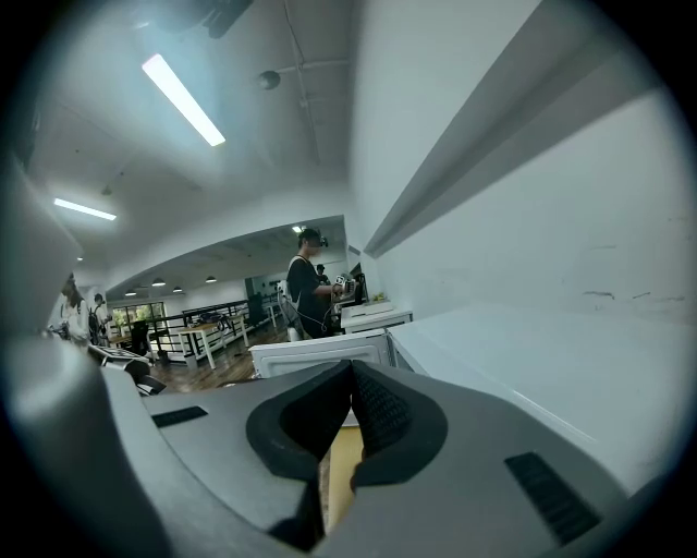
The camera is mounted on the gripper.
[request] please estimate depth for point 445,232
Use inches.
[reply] 28.0 inches.
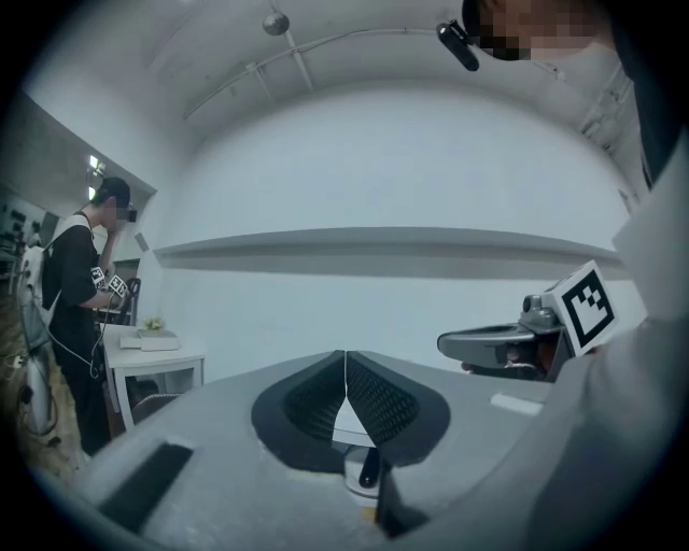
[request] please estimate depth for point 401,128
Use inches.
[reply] 25.4 inches.
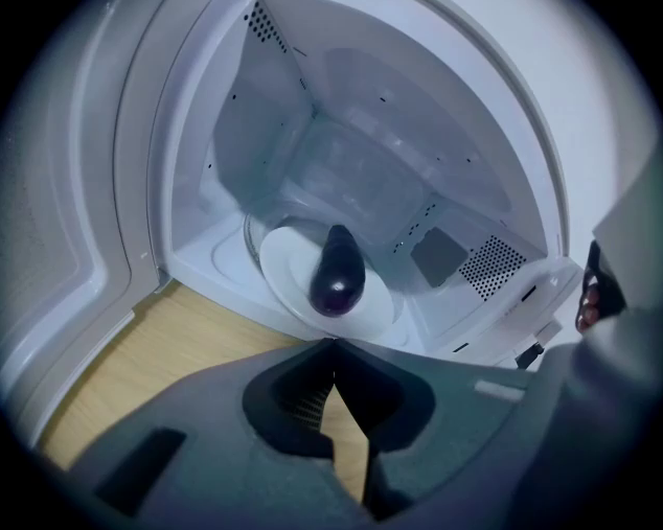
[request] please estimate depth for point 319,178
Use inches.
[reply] 11.3 inches.
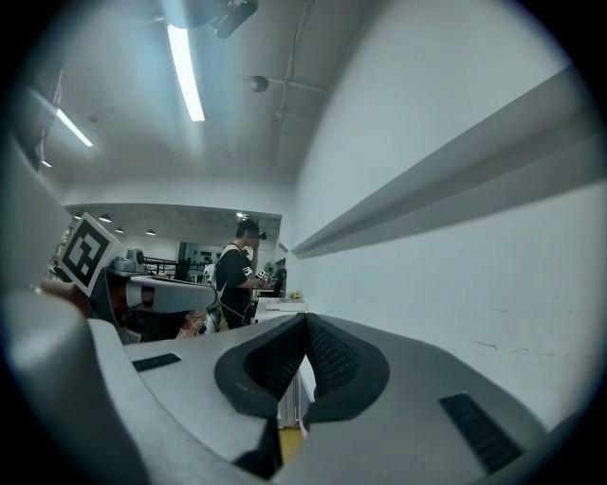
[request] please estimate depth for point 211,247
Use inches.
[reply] 183.7 inches.
